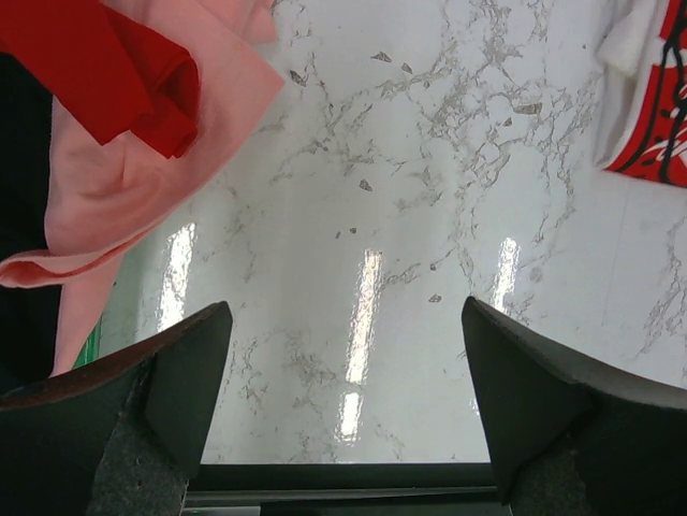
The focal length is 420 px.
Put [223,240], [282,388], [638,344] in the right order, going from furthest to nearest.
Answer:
[638,344] > [282,388] > [223,240]

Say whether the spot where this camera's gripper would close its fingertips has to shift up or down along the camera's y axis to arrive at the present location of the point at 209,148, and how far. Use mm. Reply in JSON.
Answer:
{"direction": "up", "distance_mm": 70}

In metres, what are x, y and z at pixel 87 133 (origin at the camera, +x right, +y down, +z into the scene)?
(-0.121, -0.058, 0.192)

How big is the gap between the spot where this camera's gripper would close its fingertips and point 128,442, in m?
0.081

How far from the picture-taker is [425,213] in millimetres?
322

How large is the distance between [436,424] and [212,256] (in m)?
0.224

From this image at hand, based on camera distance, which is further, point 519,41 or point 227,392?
point 519,41

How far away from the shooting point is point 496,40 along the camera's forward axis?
319mm

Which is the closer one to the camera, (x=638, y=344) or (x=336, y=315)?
(x=336, y=315)

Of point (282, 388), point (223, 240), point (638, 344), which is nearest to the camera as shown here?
point (223, 240)

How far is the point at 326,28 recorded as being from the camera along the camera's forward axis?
0.946 feet

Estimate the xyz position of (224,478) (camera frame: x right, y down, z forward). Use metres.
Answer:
(-0.093, 0.164, 0.312)

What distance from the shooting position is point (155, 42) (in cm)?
16.8

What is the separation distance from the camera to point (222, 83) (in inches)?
7.53

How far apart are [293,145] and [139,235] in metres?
0.132

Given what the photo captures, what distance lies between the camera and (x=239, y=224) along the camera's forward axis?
290mm

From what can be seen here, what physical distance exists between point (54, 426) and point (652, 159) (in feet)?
1.349

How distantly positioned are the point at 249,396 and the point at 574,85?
354mm

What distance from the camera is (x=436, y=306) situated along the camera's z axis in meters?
0.334

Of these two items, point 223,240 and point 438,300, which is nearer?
point 223,240

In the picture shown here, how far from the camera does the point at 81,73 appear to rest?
0.506 ft

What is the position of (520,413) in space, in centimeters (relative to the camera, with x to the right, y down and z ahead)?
(4.1, 3.7, 10.0)

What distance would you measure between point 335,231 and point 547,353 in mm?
223

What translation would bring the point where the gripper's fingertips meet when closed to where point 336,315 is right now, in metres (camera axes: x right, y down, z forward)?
(-0.008, 0.023, 0.166)

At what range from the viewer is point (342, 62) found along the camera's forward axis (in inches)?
11.56

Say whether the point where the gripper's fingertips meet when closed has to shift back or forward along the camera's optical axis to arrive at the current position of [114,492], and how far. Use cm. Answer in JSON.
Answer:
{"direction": "back", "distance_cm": 7.2}
